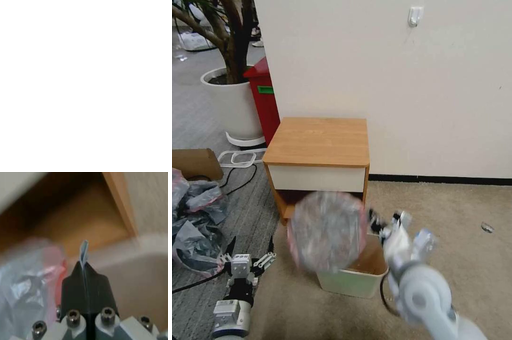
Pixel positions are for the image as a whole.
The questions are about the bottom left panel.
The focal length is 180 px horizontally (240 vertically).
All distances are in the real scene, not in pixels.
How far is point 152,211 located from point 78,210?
0.781ft

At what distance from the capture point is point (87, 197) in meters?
0.623

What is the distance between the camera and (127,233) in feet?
1.572

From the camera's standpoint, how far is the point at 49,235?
653mm

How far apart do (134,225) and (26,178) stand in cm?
32.5

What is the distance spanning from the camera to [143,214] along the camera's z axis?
1.795 feet

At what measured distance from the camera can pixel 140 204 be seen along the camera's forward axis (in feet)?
1.870

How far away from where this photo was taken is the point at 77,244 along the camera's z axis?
55.1 centimetres

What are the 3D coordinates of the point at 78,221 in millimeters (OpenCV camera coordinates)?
(-19, -88, 594)

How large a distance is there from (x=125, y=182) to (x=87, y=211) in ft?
0.498

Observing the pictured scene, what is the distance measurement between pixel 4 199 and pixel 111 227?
11.62 inches

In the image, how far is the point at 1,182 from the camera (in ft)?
1.045

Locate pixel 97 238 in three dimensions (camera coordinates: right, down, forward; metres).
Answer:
(0.039, -0.039, 0.520)

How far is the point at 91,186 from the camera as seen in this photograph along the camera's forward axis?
2.086 feet

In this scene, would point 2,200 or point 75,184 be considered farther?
point 75,184

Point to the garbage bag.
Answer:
[19,283]

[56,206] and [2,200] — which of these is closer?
[2,200]
